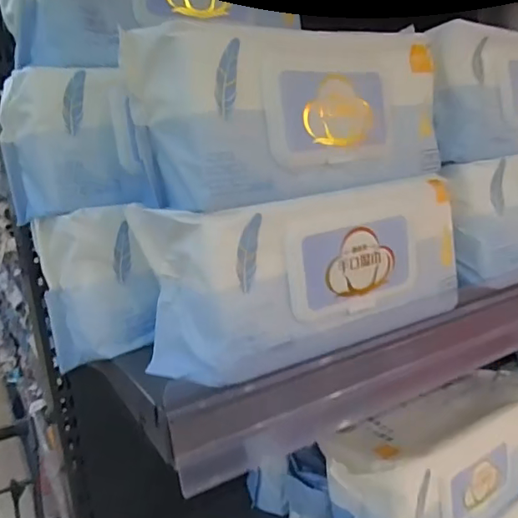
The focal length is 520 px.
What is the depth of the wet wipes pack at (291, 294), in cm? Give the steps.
Endpoints: (158, 298), (456, 267)
Real size ~ 19.5 cm
Apparent size = sqrt((456 - 158)**2 + (298 - 267)**2) = 300 px
Distance from the camera = focal length * real size / apparent size = 520 * 19.5 / 300 = 33.8 cm
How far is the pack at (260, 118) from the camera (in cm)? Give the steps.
Endpoints: (132, 120), (432, 100)
Real size ~ 18.9 cm
Apparent size = sqrt((432 - 132)**2 + (120 - 100)**2) = 301 px
Distance from the camera = focal length * real size / apparent size = 520 * 18.9 / 301 = 32.7 cm
